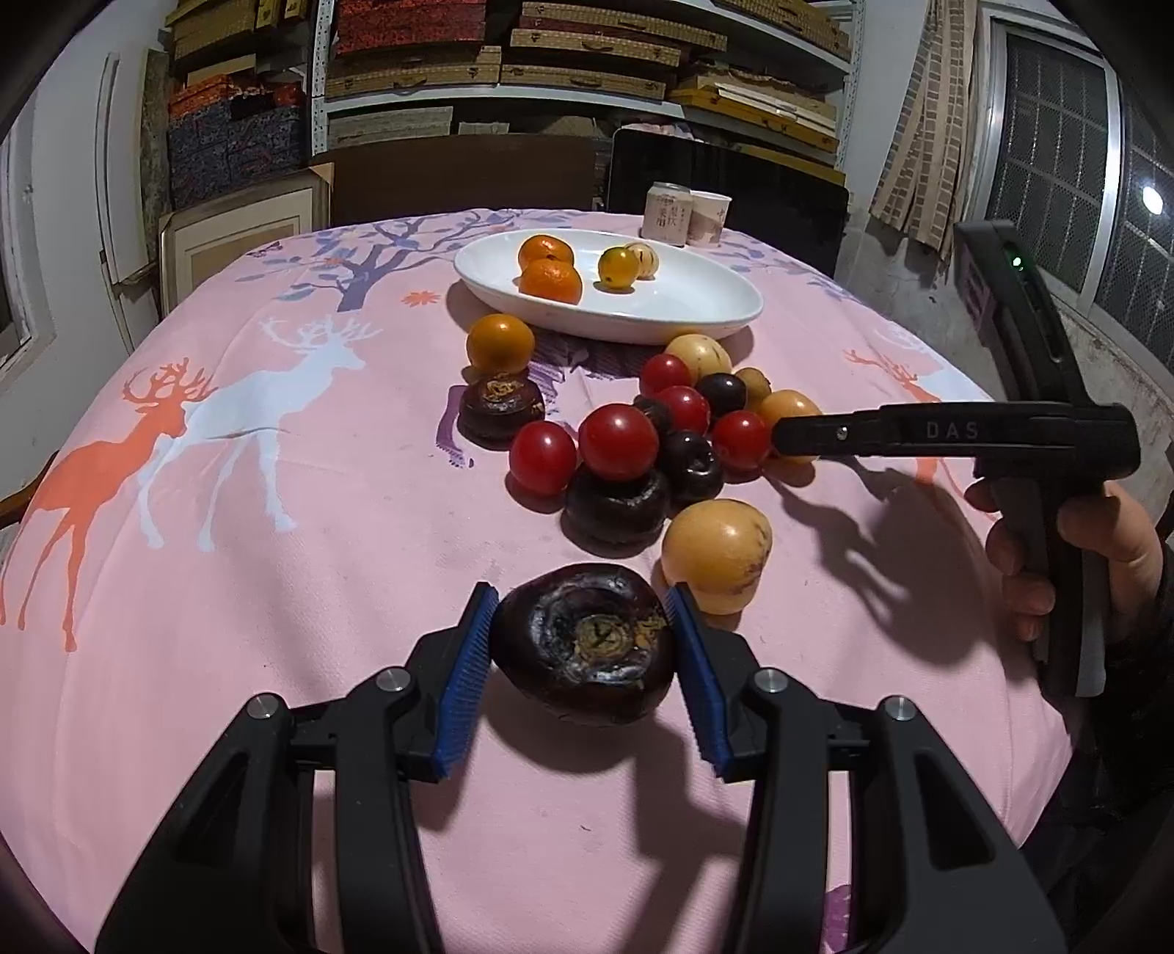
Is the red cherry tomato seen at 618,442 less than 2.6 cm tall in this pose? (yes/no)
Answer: No
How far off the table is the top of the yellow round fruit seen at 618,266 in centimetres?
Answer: 4.0
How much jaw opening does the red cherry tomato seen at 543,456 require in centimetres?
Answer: 2.8
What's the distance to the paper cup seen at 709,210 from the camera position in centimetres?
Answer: 55.3
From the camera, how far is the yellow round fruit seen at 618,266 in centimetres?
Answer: 35.3
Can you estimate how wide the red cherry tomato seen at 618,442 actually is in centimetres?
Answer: 2.8
